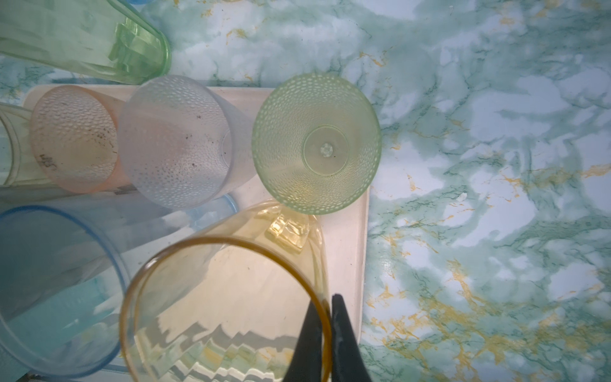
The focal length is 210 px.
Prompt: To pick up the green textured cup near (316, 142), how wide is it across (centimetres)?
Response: I'd put it at 7.5 cm.

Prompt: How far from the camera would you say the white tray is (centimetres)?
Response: Roughly 22.8 cm from the viewpoint.

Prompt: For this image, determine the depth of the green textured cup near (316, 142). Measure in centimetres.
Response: Looks like 12.5 cm.

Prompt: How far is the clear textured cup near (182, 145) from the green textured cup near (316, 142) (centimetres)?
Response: 8.4 cm

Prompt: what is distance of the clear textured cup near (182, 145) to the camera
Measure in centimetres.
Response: Roughly 13.1 cm.

